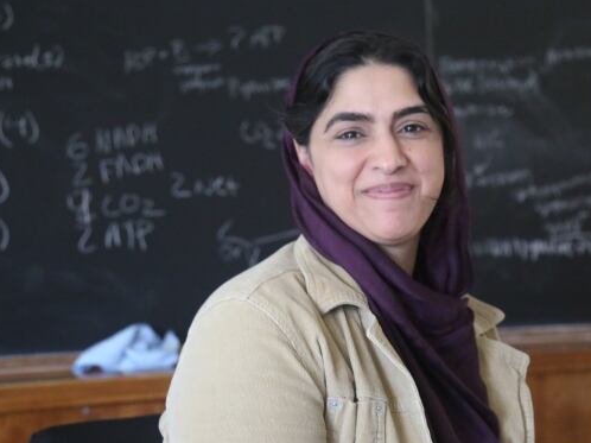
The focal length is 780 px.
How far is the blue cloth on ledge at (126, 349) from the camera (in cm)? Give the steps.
Endpoints: (76, 357), (180, 348)
Physical size: about 31.7 cm
Size in pixels = sqrt((180 - 76)^2 + (357 - 348)^2) = 104 px
Depth = focal length * physical size / size in pixels = 780 * 31.7 / 104 = 237.8 cm
